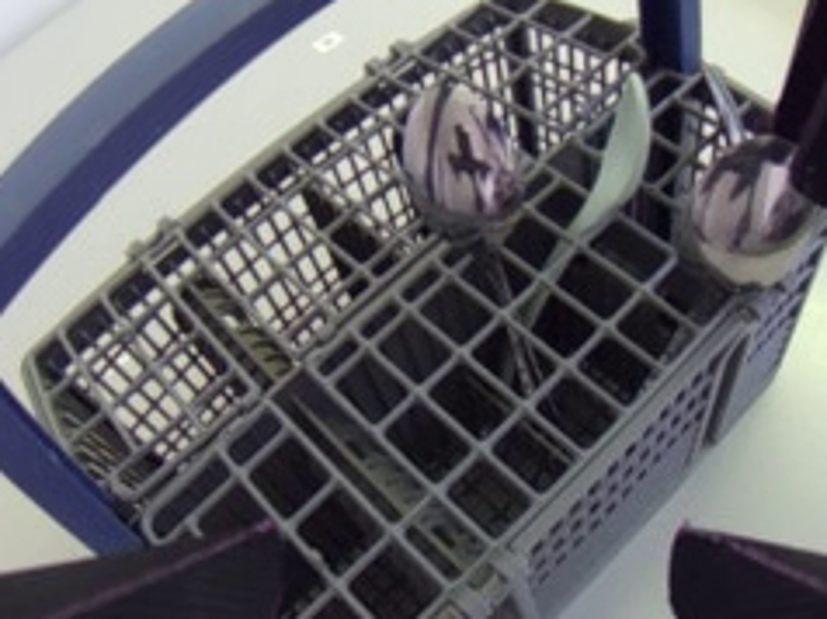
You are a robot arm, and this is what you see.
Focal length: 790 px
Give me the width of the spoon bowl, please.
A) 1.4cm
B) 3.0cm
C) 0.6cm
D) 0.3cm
B
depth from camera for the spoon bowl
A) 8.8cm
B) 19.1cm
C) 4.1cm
B
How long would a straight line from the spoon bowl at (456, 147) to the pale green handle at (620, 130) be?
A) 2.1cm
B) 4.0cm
B
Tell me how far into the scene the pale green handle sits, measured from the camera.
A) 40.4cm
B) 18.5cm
B
